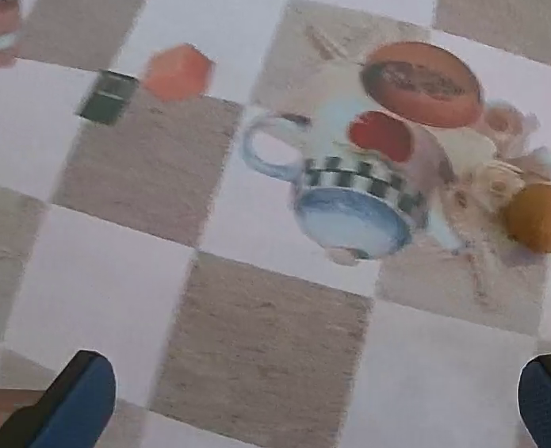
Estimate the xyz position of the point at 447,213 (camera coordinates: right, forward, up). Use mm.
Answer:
(64, 174, 4)

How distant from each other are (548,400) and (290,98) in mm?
144

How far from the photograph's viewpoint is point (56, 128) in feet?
0.624

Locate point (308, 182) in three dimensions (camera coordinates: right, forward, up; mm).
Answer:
(12, 179, 15)

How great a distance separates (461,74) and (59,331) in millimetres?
191

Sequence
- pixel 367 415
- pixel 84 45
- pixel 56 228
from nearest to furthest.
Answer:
pixel 367 415 → pixel 56 228 → pixel 84 45

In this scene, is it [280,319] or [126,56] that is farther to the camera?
[126,56]

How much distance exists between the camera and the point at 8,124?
0.192 metres

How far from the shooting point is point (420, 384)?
157mm

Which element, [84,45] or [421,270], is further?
[84,45]

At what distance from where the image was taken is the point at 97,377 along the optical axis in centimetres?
9.9

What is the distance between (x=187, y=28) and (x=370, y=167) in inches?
4.00

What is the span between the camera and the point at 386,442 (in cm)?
15.2

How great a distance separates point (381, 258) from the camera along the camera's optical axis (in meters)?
0.171

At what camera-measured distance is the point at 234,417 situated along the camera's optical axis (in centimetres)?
15.7

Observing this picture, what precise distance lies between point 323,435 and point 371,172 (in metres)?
0.097

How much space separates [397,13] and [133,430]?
201 mm

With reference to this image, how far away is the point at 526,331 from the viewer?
0.160 m

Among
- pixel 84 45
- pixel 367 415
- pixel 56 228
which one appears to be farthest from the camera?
pixel 84 45

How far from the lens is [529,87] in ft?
0.609

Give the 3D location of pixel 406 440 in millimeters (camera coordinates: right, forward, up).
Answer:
(44, 152, -75)

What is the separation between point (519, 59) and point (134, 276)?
0.609 feet

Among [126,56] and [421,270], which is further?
[126,56]
